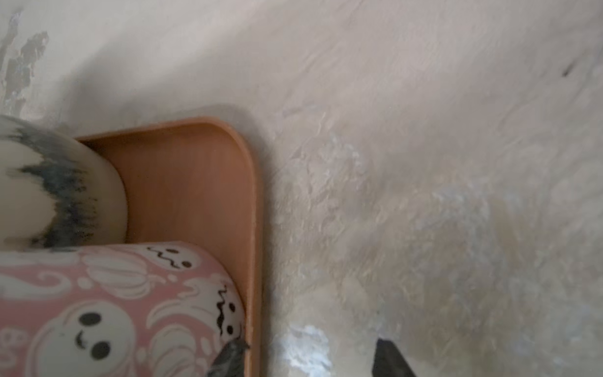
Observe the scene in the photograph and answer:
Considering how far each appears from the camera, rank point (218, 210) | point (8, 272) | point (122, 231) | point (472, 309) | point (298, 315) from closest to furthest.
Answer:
point (8, 272) → point (472, 309) → point (298, 315) → point (218, 210) → point (122, 231)

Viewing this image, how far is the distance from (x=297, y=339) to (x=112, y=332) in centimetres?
6.9

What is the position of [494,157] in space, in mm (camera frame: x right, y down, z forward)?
(65, -10, 111)

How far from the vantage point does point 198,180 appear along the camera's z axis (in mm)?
166

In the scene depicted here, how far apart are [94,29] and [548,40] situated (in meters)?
0.26

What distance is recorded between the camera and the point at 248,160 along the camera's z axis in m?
0.15

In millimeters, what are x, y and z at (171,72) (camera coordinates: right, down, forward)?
(-73, -61, 186)

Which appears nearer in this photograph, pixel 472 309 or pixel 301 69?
pixel 472 309

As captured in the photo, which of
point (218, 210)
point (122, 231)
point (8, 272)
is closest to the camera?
point (8, 272)

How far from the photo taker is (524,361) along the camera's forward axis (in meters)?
0.10

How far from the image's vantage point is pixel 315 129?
0.14 meters

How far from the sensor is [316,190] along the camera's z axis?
0.14m

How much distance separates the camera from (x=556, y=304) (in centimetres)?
10.0

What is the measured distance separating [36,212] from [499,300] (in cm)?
18.0

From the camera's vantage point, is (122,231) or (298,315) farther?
(122,231)

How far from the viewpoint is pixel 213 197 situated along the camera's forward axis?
6.31 inches

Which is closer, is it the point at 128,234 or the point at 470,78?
the point at 470,78

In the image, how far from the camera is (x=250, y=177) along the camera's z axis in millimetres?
146

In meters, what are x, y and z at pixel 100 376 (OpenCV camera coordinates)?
(-0.051, 0.045, 0.088)

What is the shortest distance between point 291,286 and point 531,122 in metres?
0.10

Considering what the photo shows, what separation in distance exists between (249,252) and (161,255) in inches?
1.36

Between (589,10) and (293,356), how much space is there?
0.15m

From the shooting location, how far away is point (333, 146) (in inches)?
5.41
